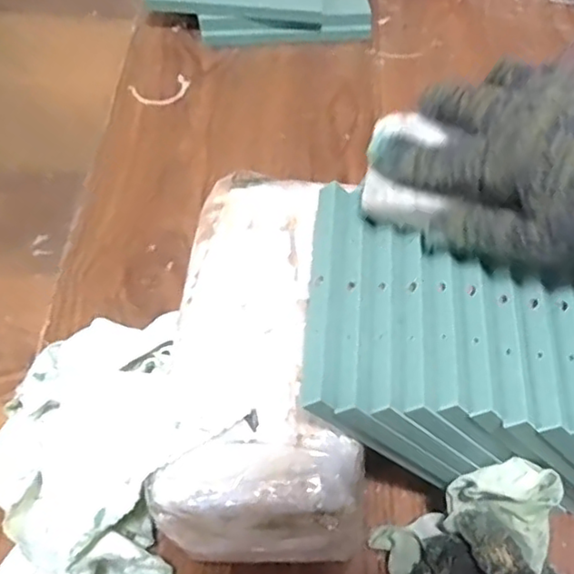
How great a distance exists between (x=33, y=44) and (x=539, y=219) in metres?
0.588

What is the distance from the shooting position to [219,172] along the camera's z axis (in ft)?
1.919

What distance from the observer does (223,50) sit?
0.679 meters

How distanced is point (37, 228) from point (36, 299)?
7.4 cm

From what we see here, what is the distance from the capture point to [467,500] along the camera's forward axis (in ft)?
1.087

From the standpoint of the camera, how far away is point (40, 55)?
27.40 inches

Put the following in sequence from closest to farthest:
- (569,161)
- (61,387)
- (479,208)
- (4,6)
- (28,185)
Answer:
(569,161), (479,208), (61,387), (28,185), (4,6)

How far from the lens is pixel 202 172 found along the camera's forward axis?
1.919ft

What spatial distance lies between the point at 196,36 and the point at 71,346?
0.396 metres

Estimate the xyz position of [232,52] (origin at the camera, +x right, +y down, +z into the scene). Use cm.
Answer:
(-4.7, -22.2, 67.3)

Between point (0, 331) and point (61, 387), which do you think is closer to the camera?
point (61, 387)

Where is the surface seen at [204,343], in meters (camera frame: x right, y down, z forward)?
(-0.043, 0.033, 0.349)

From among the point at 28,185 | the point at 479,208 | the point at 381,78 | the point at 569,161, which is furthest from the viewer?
the point at 381,78

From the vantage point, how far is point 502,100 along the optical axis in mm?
310

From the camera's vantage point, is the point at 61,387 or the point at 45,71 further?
the point at 45,71

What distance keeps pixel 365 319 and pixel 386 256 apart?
41mm

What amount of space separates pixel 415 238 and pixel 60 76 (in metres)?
0.463

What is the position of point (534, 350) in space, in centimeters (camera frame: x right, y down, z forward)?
(12.3, 3.1, 29.6)

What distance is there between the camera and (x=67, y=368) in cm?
41.0

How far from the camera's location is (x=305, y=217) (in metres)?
0.400

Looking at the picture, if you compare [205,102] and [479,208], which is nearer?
[479,208]

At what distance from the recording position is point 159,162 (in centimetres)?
59.5

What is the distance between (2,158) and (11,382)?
0.232 meters
